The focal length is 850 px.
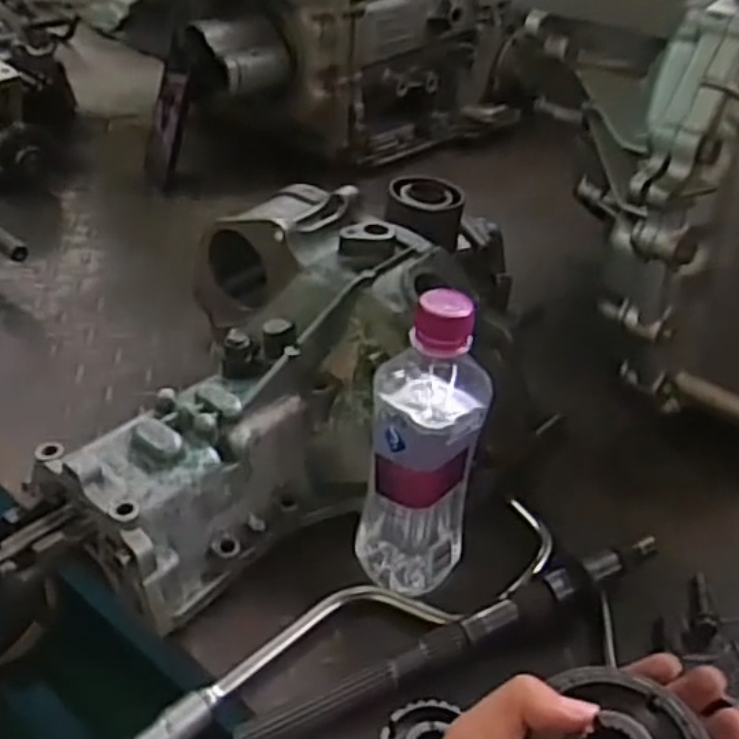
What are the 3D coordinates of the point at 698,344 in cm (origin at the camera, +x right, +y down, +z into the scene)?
(24.0, -1.8, 61.5)

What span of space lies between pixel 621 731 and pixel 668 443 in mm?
386

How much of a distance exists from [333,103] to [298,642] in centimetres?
67.1

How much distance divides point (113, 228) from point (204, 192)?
0.383ft

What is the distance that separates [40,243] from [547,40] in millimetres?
563

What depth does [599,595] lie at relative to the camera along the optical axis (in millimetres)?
538

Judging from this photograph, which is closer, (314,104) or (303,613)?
(303,613)

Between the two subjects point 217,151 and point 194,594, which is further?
point 217,151

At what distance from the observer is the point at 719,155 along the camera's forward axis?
52.2 cm

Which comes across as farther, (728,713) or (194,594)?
(194,594)

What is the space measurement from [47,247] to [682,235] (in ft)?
2.105

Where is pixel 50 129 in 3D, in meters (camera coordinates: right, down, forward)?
(-0.420, -0.315, 1.121)

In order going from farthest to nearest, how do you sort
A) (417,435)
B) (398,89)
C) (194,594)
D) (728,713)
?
(398,89) > (194,594) > (417,435) > (728,713)

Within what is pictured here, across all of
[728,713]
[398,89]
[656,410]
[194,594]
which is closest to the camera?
[728,713]

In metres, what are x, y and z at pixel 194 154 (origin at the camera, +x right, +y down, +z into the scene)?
(-0.219, -0.268, 1.061)

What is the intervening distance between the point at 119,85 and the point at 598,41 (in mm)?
866

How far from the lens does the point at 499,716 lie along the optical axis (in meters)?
0.326

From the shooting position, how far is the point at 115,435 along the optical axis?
526 millimetres

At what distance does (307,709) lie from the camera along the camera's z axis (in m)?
0.452

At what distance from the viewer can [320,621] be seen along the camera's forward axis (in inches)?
19.86

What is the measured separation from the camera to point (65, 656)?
0.963 metres

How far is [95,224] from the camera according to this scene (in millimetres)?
960

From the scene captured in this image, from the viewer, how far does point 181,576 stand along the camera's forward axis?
503 millimetres
